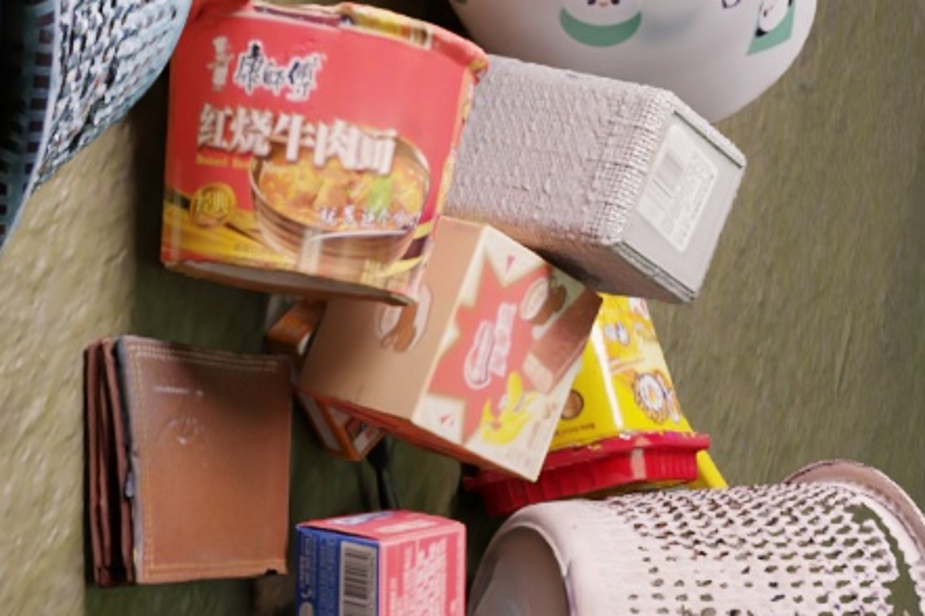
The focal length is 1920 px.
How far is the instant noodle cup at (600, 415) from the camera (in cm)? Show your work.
Edge pixels: (463, 480), (721, 480)
Actual size ≈ 14.0 cm
Apparent size = 721 - 463 = 258 px
Distance from the camera = focal length · actual size / apparent size = 1920 · 14.0 / 258 = 104.2 cm
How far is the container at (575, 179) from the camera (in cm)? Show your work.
Edge pixels: (462, 133), (727, 221)
Actual size ≈ 12.9 cm
Apparent size = √((727 - 462)² + (221 - 133)²) = 279 px
Distance from the camera = focal length · actual size / apparent size = 1920 · 12.9 / 279 = 88.8 cm
